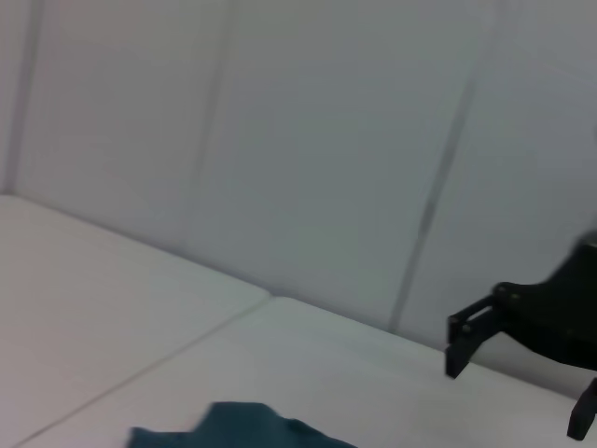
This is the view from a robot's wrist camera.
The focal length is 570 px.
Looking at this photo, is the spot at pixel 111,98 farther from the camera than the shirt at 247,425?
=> yes
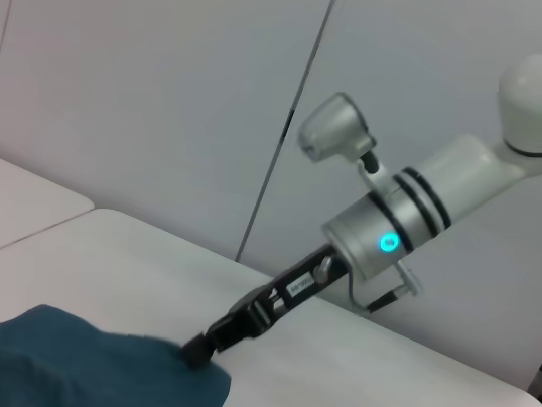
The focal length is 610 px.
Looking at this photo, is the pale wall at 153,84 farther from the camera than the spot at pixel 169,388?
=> yes
